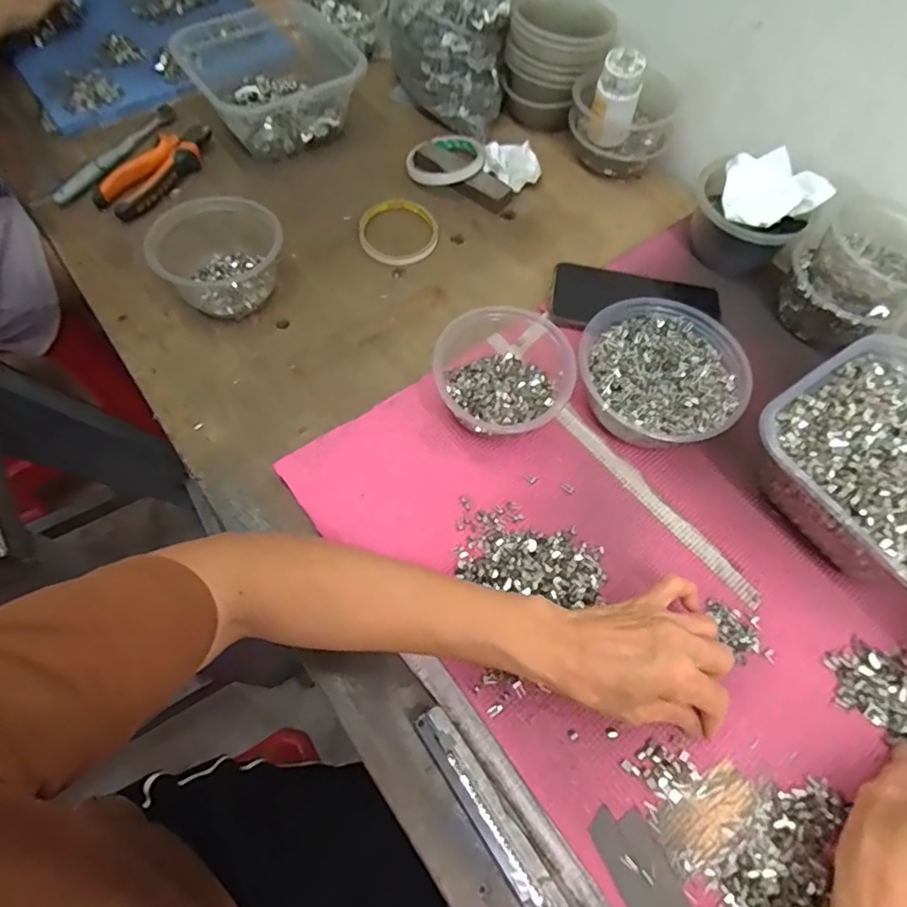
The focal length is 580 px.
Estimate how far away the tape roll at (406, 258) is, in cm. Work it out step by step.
Opposite edges: (358, 233), (439, 233)
Actual size ≈ 8.5 cm
Apparent size = 439 - 358 = 81 px
Distance from the camera = focal length · actual size / apparent size = 580 · 8.5 / 81 = 60.9 cm
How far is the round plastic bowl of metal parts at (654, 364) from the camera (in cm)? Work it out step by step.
Opposite edges: (578, 370), (752, 370)
Actual size ≈ 14.8 cm
Apparent size = 752 - 578 = 174 px
Distance from the camera = focal length · actual size / apparent size = 580 · 14.8 / 174 = 49.3 cm
